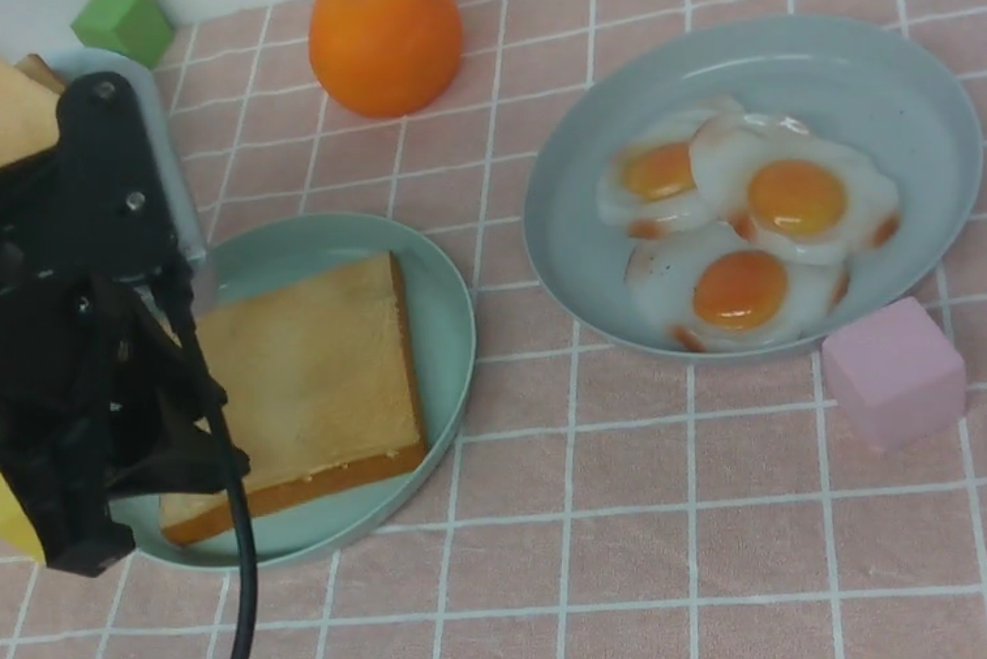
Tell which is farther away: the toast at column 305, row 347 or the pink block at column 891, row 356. the toast
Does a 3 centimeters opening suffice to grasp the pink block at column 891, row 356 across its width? no
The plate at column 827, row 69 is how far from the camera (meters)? 0.532 meters
